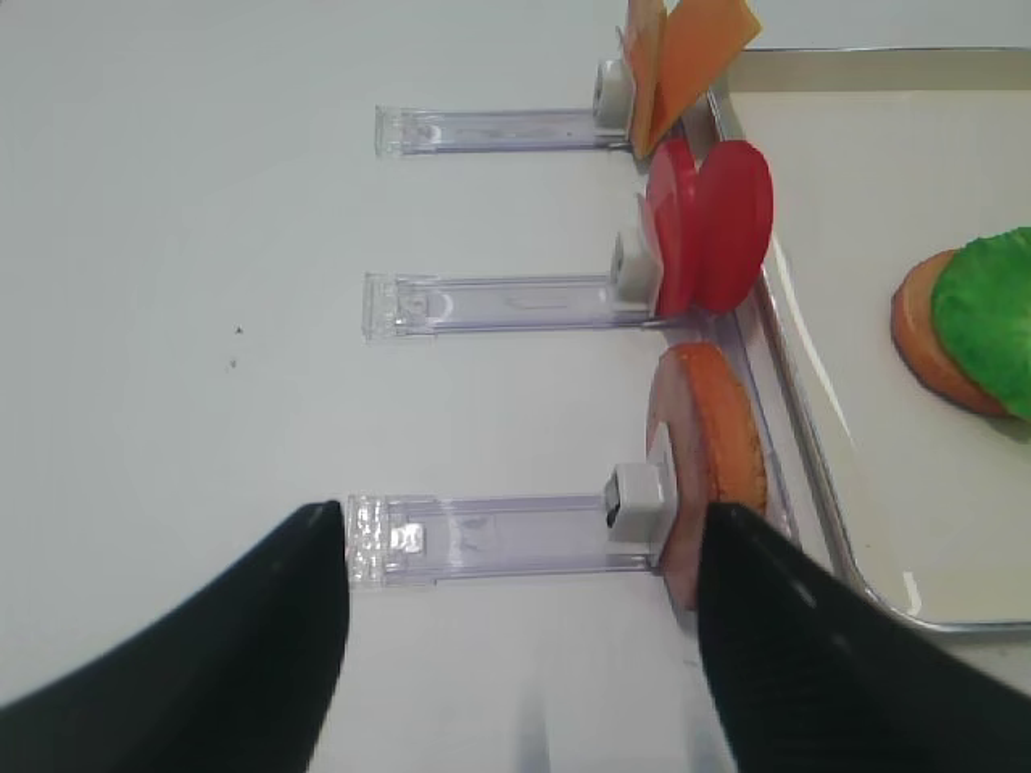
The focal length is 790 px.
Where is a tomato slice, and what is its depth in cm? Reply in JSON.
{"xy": [735, 186], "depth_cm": 34.9}
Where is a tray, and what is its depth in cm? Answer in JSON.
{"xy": [896, 152], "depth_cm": 48.1}
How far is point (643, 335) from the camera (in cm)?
39.8
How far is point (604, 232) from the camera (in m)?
0.439
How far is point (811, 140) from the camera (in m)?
0.487
